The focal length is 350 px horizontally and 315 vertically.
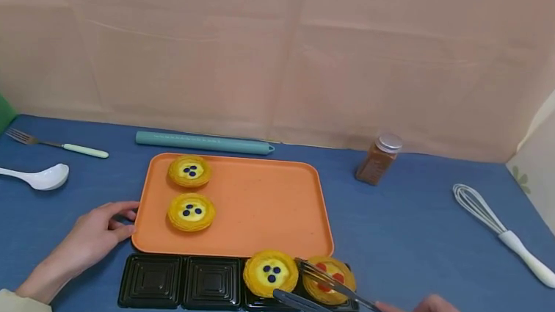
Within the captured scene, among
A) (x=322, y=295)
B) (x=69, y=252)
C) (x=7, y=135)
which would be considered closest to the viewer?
(x=69, y=252)

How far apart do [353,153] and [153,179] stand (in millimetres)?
415

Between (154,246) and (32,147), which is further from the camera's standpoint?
(32,147)

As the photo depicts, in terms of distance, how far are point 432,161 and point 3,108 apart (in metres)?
0.866

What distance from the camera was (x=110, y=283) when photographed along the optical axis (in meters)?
0.439

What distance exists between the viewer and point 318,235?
56.4cm

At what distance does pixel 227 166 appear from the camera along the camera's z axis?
0.631 m

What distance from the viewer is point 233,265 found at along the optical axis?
0.495 metres

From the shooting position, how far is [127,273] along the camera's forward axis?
0.453 meters

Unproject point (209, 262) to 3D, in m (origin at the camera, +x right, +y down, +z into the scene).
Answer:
(-0.098, 0.171, 0.489)

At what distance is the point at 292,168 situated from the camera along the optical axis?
657 mm

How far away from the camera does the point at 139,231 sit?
49.8 centimetres

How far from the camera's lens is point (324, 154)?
73.5cm

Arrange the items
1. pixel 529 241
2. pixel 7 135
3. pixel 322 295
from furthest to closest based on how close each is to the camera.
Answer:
pixel 529 241, pixel 7 135, pixel 322 295

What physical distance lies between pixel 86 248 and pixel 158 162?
0.230 meters

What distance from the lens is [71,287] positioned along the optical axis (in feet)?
1.395

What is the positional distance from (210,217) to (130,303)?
0.171 metres

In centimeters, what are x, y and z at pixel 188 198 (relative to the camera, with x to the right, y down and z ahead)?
(-14.0, 7.4, 53.3)

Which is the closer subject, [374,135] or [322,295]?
[322,295]

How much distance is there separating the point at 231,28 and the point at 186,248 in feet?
1.210

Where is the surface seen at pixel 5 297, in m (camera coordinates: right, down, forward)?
(-0.277, 0.160, 0.318)

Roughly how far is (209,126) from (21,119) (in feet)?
1.224

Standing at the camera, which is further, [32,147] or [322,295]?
[32,147]
